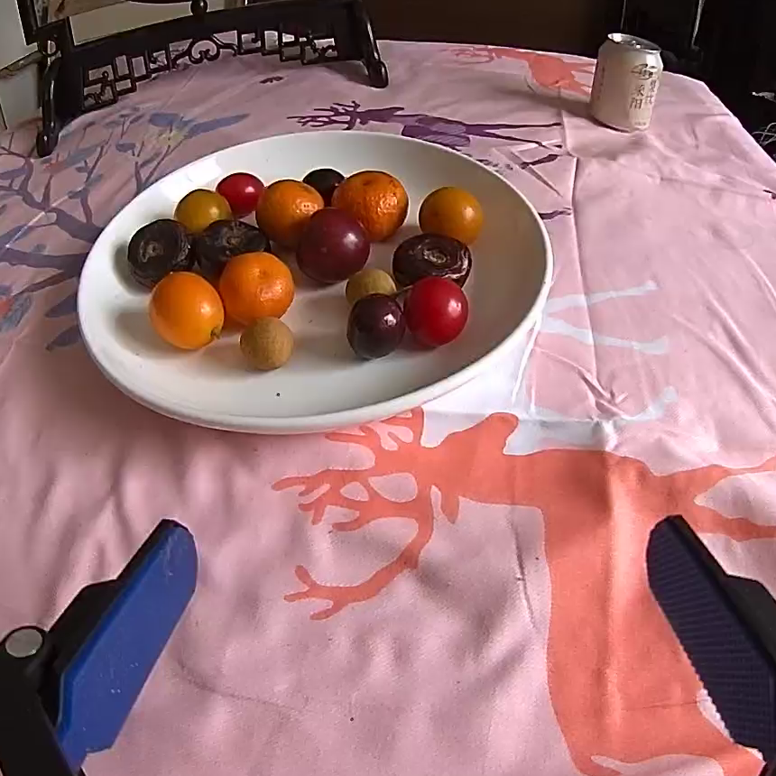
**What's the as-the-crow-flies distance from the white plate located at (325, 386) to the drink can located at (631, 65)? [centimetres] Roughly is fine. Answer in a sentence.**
The real-world distance between the white plate located at (325, 386) and the drink can located at (631, 65) is approximately 42 centimetres.

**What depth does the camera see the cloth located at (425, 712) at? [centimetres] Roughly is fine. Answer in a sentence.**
The cloth located at (425, 712) is at a depth of 16 centimetres.

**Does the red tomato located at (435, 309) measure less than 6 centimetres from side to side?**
yes

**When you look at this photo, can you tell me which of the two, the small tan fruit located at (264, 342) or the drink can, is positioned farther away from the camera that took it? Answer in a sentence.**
Of the small tan fruit located at (264, 342) and the drink can, the more distant from the viewpoint is the drink can.

